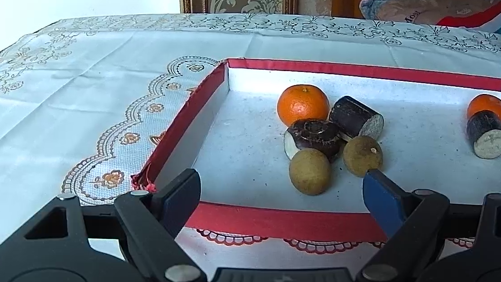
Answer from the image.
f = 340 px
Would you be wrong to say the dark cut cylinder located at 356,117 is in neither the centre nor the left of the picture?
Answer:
No
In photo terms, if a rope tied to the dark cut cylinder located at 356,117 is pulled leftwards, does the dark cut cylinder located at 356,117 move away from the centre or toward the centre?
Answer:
Toward the centre
